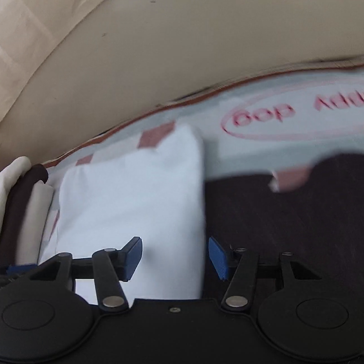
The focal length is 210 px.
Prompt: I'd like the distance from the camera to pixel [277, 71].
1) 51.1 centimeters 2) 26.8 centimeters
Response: 2

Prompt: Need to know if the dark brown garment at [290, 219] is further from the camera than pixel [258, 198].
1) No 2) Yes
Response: 1

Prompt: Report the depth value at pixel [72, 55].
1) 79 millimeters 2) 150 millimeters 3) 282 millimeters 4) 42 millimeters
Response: 3

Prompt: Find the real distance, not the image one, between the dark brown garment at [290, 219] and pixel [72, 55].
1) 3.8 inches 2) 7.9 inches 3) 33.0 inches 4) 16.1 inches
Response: 4

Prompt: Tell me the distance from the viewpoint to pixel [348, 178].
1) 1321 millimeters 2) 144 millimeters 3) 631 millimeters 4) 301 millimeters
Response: 2

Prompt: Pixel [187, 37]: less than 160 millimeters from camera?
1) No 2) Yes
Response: 1

